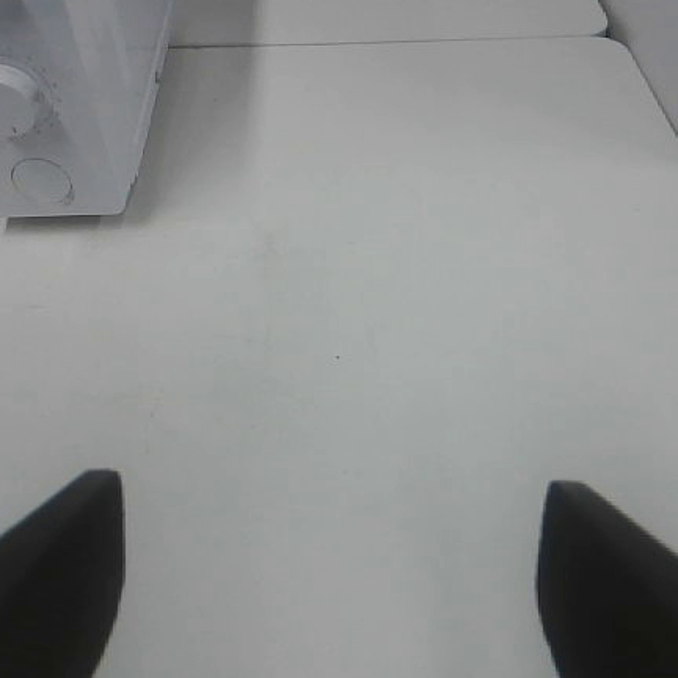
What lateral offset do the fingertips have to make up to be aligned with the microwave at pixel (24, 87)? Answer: Left 16.4 cm.
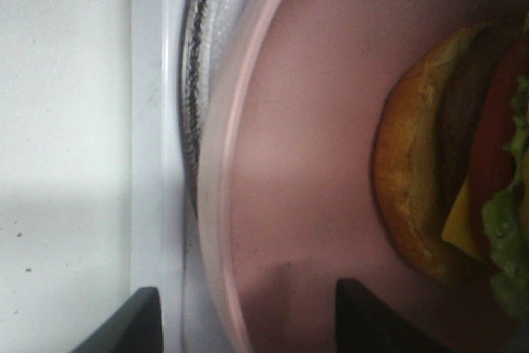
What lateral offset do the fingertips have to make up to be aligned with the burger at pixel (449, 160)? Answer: Right 7.8 cm.
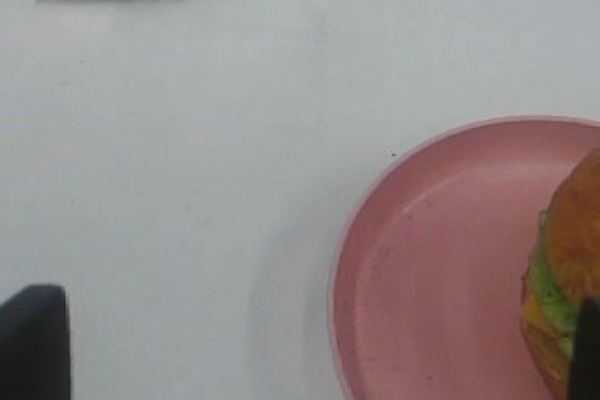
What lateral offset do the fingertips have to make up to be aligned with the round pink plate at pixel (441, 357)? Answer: Right 5.2 cm.
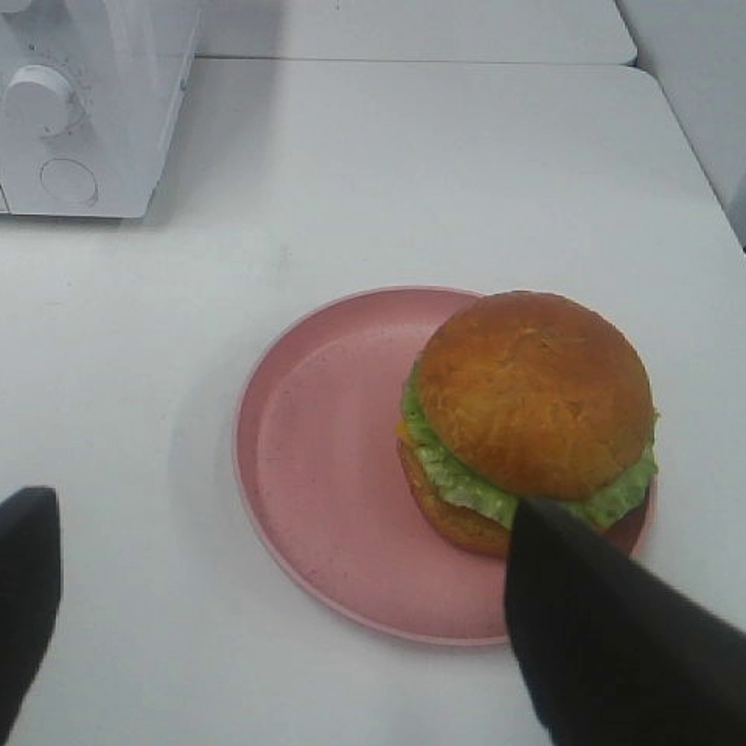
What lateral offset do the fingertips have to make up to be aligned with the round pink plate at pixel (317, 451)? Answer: Right 1.8 cm.
